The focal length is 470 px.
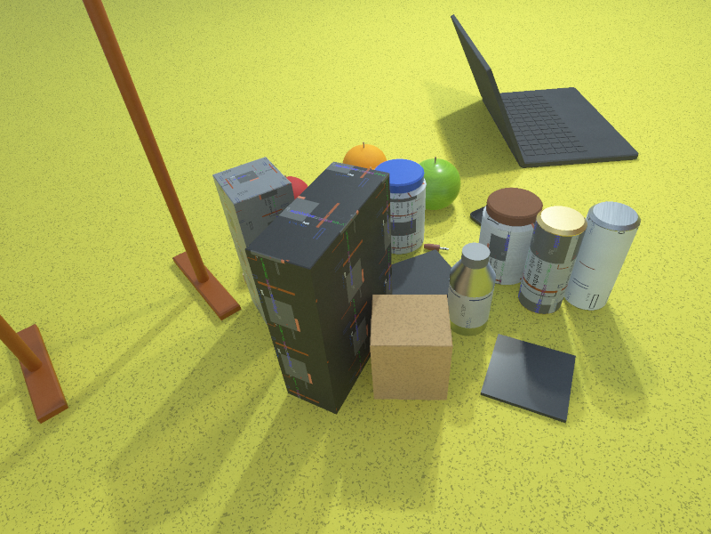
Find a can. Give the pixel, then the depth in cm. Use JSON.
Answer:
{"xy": [602, 254], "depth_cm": 52.3}

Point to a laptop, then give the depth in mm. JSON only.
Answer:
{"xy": [546, 120], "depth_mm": 946}

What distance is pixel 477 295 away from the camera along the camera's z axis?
522 millimetres

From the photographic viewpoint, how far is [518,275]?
0.613 m

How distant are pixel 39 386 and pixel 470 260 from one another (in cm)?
51.7

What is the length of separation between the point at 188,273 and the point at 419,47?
1036 millimetres

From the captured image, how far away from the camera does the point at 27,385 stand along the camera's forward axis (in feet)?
1.800

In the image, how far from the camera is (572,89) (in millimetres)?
1047

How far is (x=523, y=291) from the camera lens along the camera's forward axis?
0.585 metres

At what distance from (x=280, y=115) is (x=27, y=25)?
1.539 m

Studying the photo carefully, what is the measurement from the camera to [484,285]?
517mm

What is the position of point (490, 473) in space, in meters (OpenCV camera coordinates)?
(0.129, 0.198, 0.447)

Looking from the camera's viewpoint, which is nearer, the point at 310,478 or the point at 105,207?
the point at 310,478

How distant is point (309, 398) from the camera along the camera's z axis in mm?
509

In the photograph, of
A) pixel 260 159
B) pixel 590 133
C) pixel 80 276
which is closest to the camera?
pixel 260 159

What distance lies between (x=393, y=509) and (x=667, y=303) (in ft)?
1.412

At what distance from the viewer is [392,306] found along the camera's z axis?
0.487 m

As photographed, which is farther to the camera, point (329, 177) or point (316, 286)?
point (329, 177)

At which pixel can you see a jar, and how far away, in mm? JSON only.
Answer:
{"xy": [509, 231], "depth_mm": 564}

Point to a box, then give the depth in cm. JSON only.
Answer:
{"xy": [325, 280], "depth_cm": 39.1}

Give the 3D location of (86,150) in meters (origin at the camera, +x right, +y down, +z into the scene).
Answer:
(-0.586, -0.253, 1.016)
